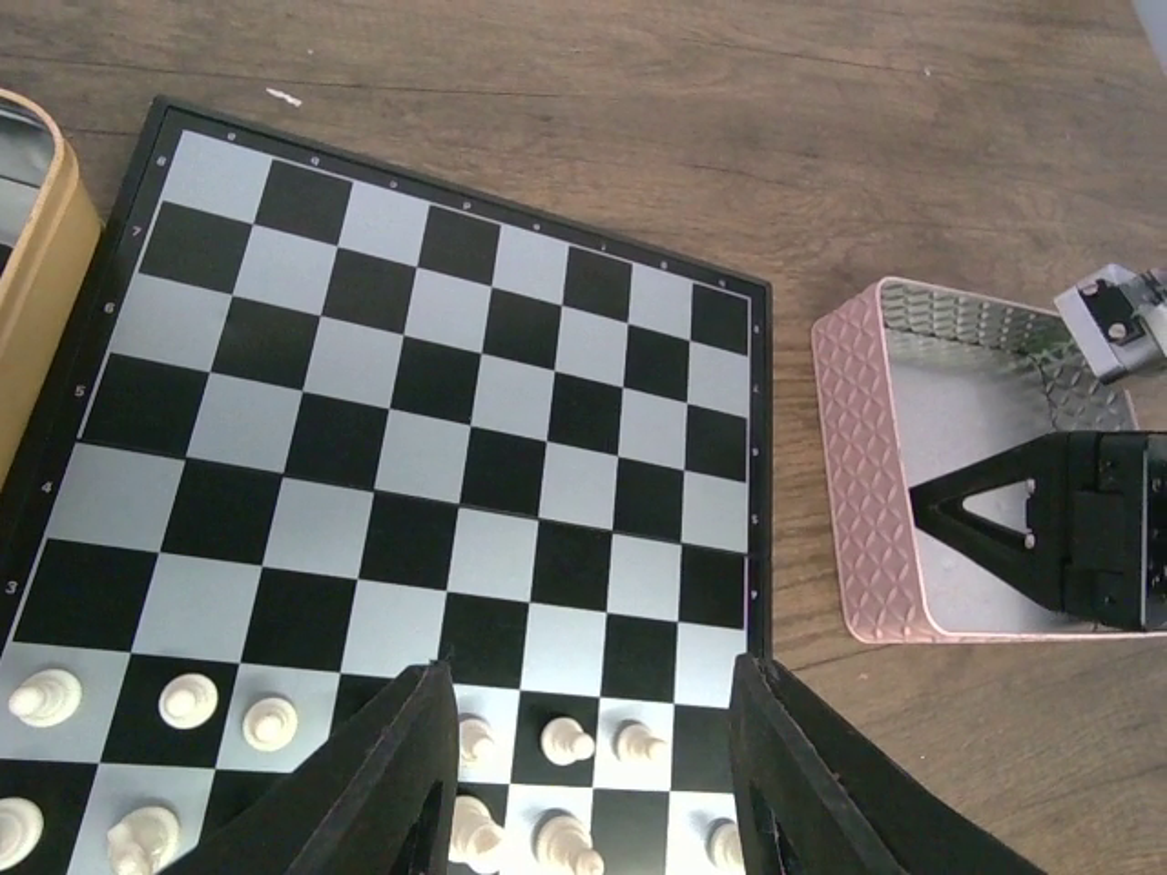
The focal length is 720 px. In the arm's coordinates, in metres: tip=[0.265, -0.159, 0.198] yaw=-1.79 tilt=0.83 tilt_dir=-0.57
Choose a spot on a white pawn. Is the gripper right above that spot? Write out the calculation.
White pawn: at (46, 700)
Where the gripper would land: (419, 697)
Error right in the image ≈ -0.106 m
Error up in the image ≈ -0.001 m
Image right, in the arm's axes = (cos(yaw), sin(yaw)) = (cos(-1.79), sin(-1.79)) = (-0.217, -0.976)
Image up, in the arm's axes = (-sin(yaw), cos(yaw)) = (0.976, -0.217)
Move = error right × image right + error up × image up = -0.106 × (-0.217, -0.976) + (-0.001) × (0.976, -0.217) = (0.022, 0.104) m
New position = tip + move = (0.265, -0.159) + (0.022, 0.104) = (0.287, -0.055) m
Length of the move = √(0.022² + 0.104²) = 0.106 m
Lined up (within 0.02 m)? 0.106 ≥ 0.02, so no
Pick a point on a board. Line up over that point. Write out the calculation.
Board: at (374, 420)
Where the gripper would land: (419, 697)
Error right in the image ≈ -0.023 m
Error up in the image ≈ 0.098 m
Image right, in the arm's axes = (cos(yaw), sin(yaw)) = (cos(-1.79), sin(-1.79)) = (-0.217, -0.976)
Image up, in the arm's axes = (-sin(yaw), cos(yaw)) = (0.976, -0.217)
Move = error right × image right + error up × image up = -0.023 × (-0.217, -0.976) + 0.098 × (0.976, -0.217) = (0.101, 0.001) m
New position = tip + move = (0.265, -0.159) + (0.101, 0.001) = (0.366, -0.158) m
Length of the move = √(0.101² + 0.001²) = 0.101 m
Lined up already (within 0.02 m)? 0.101 ≥ 0.02, so no
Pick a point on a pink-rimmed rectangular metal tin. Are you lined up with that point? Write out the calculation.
Pink-rimmed rectangular metal tin: at (938, 378)
Where the gripper would land: (419, 697)
Error right in the image ≈ 0.280 m
Error up in the image ≈ 0.168 m
Image right, in the arm's axes = (cos(yaw), sin(yaw)) = (cos(-1.79), sin(-1.79)) = (-0.217, -0.976)
Image up, in the arm's axes = (-sin(yaw), cos(yaw)) = (0.976, -0.217)
Move = error right × image right + error up × image up = 0.280 × (-0.217, -0.976) + 0.168 × (0.976, -0.217) = (0.103, -0.310) m
New position = tip + move = (0.265, -0.159) + (0.103, -0.310) = (0.368, -0.469) m
Length of the move = √(0.103² + (-0.310)²) = 0.327 m
Lined up (within 0.02 m)? 0.327 ≥ 0.02, so no
